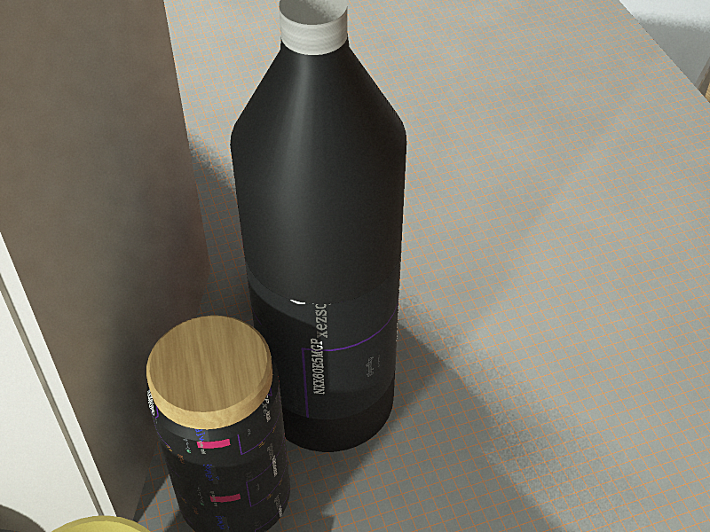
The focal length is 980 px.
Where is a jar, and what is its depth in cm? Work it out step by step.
Position in the image: (220, 424)
Opposite edges: (157, 432), (282, 418)
Size in the image = √((282 - 157)² + (432 - 418)²) = 126 px
True size ≈ 6.7 cm
Depth = focal length · true size / size in the image = 980 · 6.7 / 126 = 52.1 cm
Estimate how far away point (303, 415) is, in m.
0.608
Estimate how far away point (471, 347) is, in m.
0.692
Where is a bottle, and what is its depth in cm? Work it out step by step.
Position in the image: (323, 228)
Opposite edges: (240, 226), (402, 226)
Size in the image = 402 - 240 = 162 px
True size ≈ 8.4 cm
Depth = focal length · true size / size in the image = 980 · 8.4 / 162 = 50.8 cm
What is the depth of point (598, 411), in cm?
65.7
